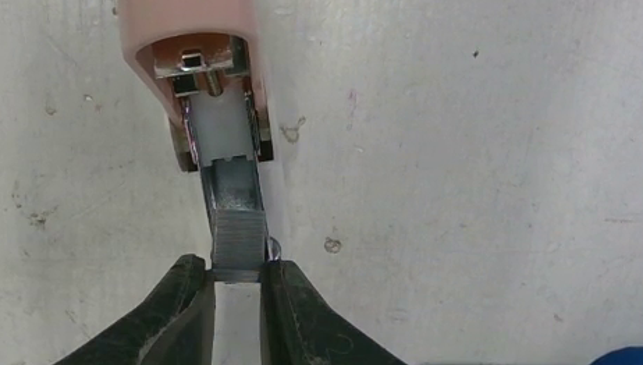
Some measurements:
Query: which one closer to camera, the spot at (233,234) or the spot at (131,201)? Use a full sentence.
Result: Of the spot at (233,234) and the spot at (131,201), the camera is closer to the spot at (233,234).
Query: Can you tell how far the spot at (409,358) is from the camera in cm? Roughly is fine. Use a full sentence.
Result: In camera coordinates, the spot at (409,358) has a depth of 20cm.
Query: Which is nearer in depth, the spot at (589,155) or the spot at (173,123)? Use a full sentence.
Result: Out of the spot at (589,155) and the spot at (173,123), closest to the camera is the spot at (173,123).
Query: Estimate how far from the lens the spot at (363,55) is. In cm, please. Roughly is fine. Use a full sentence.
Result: In camera coordinates, the spot at (363,55) has a depth of 16cm.
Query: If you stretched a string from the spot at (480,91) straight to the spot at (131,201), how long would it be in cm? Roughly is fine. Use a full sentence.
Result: A string stretched from the spot at (480,91) to the spot at (131,201) would measure 10cm.
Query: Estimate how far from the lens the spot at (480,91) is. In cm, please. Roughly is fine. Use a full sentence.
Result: Measured from the camera, the spot at (480,91) is 17cm away.
